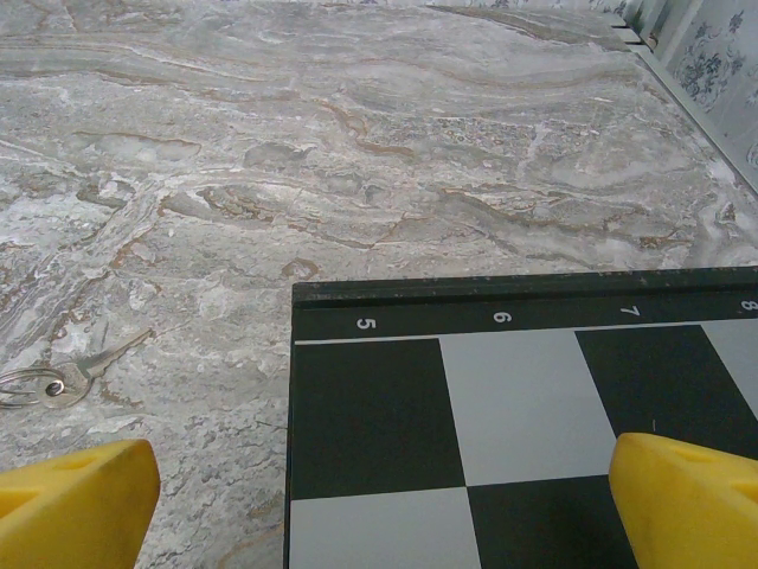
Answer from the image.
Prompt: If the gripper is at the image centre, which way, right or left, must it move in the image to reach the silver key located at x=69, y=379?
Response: left

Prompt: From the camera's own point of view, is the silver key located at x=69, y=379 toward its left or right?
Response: left

